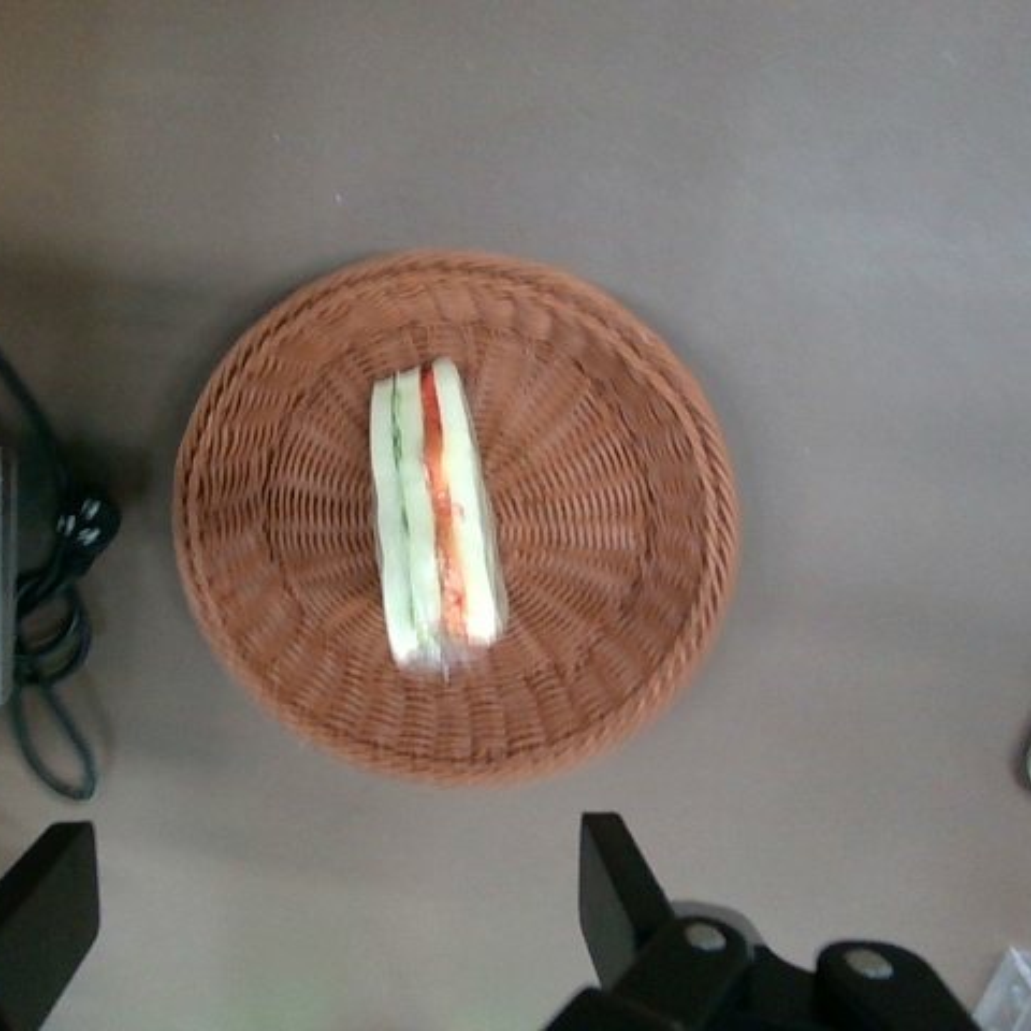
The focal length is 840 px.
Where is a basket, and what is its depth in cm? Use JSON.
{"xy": [623, 623], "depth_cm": 46.9}
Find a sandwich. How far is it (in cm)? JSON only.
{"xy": [439, 514], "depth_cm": 37.8}
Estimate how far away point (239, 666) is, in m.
0.457
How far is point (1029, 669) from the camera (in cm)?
48.1
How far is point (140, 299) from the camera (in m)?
0.451
